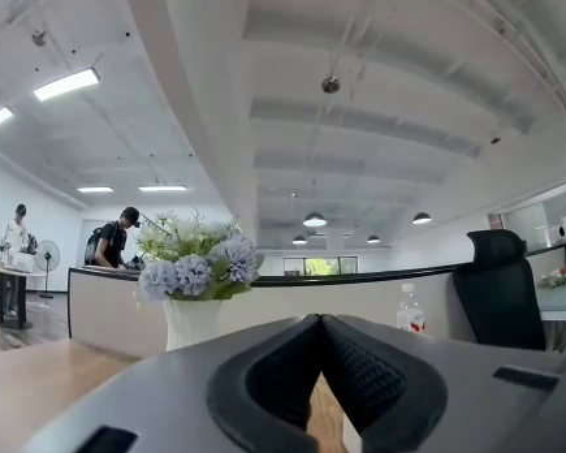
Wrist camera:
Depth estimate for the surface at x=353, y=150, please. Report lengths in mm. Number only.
3675
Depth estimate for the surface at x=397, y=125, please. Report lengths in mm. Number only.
2947
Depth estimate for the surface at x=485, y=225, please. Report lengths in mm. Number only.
3291
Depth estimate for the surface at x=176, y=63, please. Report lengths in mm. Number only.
908
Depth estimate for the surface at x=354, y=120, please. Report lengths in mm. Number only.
3040
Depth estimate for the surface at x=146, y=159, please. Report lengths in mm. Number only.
3778
